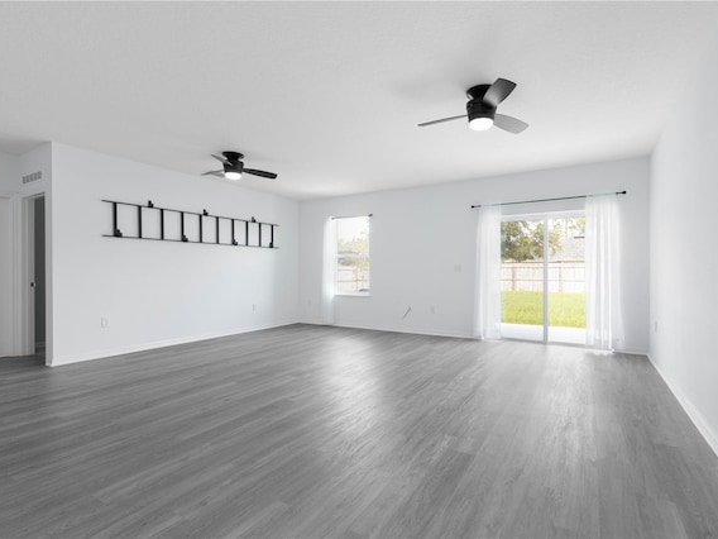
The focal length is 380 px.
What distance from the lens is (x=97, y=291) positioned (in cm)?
506

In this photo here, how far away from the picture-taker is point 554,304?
18.7 feet

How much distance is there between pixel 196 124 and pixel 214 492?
3.50 meters

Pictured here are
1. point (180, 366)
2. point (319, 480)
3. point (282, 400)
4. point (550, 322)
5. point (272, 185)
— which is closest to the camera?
point (319, 480)

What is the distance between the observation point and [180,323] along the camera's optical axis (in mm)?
6057

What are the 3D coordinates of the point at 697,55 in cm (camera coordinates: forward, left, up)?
(258, -235, 149)

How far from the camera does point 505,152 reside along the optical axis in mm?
4866

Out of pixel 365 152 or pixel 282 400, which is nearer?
pixel 282 400

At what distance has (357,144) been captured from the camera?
4.61 meters

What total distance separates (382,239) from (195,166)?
11.1 feet

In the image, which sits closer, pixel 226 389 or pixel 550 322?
pixel 226 389

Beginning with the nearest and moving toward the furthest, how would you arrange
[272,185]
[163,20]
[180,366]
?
[163,20] → [180,366] → [272,185]

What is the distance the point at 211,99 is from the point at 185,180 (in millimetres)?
3011

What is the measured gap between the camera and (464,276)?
635 centimetres

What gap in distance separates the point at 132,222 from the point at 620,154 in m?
6.63

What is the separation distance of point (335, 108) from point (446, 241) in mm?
3568

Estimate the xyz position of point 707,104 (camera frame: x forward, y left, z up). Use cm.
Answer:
(251, -235, 111)

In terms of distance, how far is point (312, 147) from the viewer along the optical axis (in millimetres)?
4731

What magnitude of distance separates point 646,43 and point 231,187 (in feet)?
19.8

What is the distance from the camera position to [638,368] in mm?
4221

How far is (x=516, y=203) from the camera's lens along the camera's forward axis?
5920 mm

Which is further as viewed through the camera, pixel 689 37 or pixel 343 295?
pixel 343 295

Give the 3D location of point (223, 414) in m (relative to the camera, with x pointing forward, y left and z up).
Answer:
(2.99, 1.04, -1.11)
